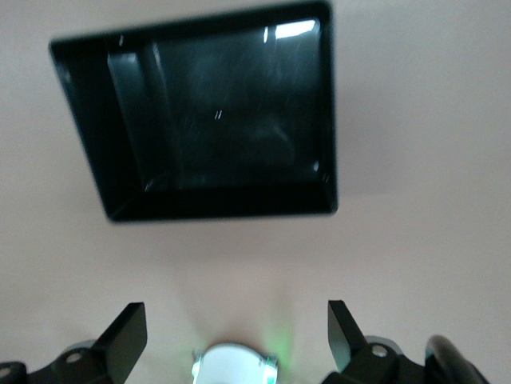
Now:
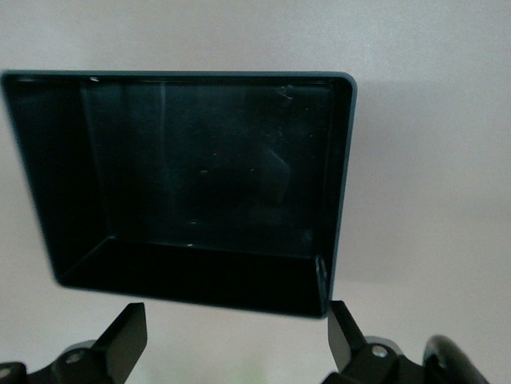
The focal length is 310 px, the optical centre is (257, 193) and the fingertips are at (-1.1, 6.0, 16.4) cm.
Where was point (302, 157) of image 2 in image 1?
[300, 87]
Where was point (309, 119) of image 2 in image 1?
[301, 54]
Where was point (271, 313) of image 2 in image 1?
[289, 215]
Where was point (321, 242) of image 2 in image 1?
[324, 160]
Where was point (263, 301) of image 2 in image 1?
[281, 208]
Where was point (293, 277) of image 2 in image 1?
[304, 192]
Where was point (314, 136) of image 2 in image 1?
[307, 68]
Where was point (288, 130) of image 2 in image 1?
[285, 65]
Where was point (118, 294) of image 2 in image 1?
[162, 220]
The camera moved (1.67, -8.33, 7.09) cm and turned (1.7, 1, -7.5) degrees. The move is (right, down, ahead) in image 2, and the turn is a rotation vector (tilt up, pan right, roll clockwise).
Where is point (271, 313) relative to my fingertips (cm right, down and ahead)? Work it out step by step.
Same point in image 1: (289, 215)
Lens distortion: small
With the camera's turn undone = (289, 215) rotated by (-1.7, -1, 7.5) degrees = (280, 228)
Shift in y = 228 - 313 = -85 px
Pixels from centre = 228 - 193 = 35 px
Depth = (focal length · move down - pixels from centre · move ahead) / shift = (310 · (-8.33) - 35 · 7.09) / (-85) = (-2582.3 - 248.15) / (-85) = -2830.45 / (-85) = 33.3 cm
Right of the camera = (x - centre x) · depth / focal length = (271 - 257) · 33.3 / 310 = 1.5 cm
Down from the camera = (y - centre y) · depth / focal length = (313 - 193) · 33.3 / 310 = 12.9 cm
From the fingertips = (right, down, depth) - fingertips = (1.5, 12.9, 33.3) - (-1.1, 6.0, 16.4) = (2.6, 6.9, 16.9) cm
If I closed now, would that point be between the fingertips? no
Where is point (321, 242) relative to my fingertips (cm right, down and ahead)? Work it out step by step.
Same point in image 1: (324, 160)
Lens distortion: small
With the camera's turn undone = (324, 160) rotated by (-1.7, -1, 7.5) degrees = (321, 178)
Shift in y = 178 - 242 = -64 px
Pixels from centre = 178 - 193 = -15 px
Depth = (focal length · move down - pixels from centre · move ahead) / shift = (310 · (-8.33) - (-15) · 7.09) / (-64) = (-2582.3 - (-106.35)) / (-64) = -2475.95 / (-64) = 38.7 cm
Right of the camera = (x - centre x) · depth / focal length = (321 - 257) · 38.7 / 310 = 8.0 cm
Down from the camera = (y - centre y) · depth / focal length = (242 - 193) · 38.7 / 310 = 6.1 cm
From the fingertips = (right, down, depth) - fingertips = (8.0, 6.1, 38.7) - (-1.1, 6.0, 16.4) = (9.1, 0.1, 22.3) cm
If I closed now, would that point be between the fingertips? no
